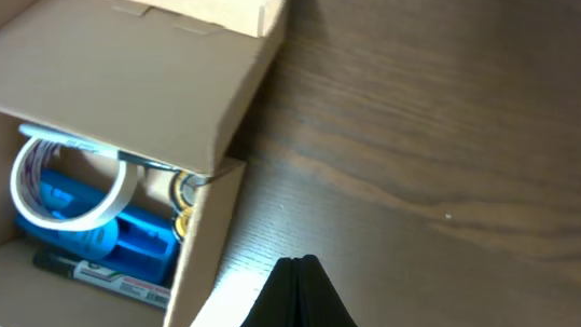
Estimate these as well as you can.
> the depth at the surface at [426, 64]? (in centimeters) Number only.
27.8
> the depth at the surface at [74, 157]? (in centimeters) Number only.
31.9
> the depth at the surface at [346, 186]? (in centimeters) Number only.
29.9
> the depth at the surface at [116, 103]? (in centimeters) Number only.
22.8
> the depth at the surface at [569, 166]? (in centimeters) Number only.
27.5
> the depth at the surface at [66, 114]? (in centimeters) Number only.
22.0
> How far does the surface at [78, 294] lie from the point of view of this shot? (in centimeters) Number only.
28.2
